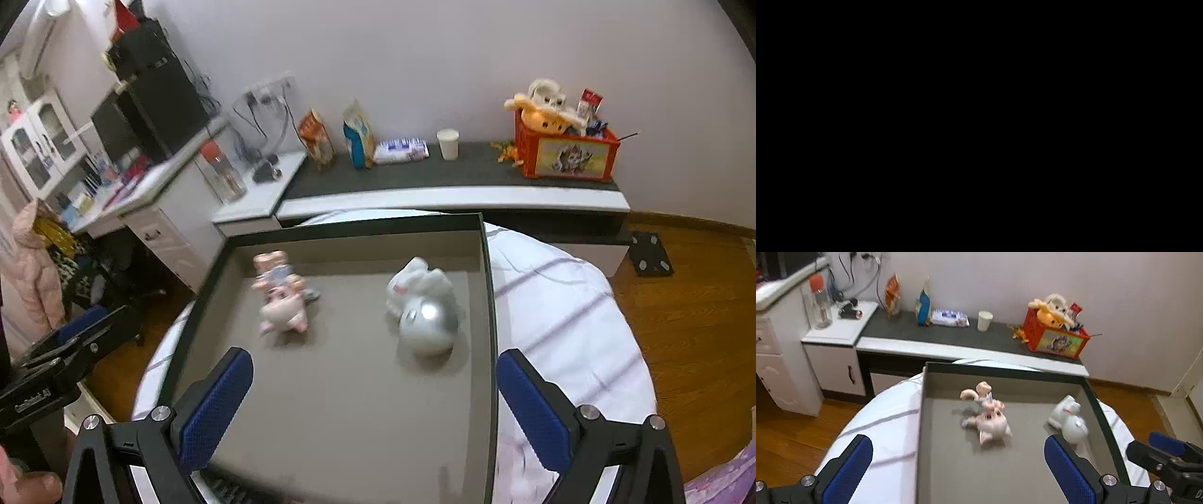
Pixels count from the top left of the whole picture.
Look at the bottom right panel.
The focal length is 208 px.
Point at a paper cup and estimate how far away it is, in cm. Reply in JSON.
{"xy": [985, 321], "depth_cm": 102.7}
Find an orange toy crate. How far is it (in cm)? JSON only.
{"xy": [1054, 337], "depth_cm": 95.6}
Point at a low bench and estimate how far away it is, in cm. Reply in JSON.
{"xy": [961, 344], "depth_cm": 96.0}
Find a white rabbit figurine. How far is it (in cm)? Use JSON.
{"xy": [1065, 411], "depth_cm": 28.1}
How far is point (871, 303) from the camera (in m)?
1.049
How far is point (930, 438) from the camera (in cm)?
26.8
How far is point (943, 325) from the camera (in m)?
1.047
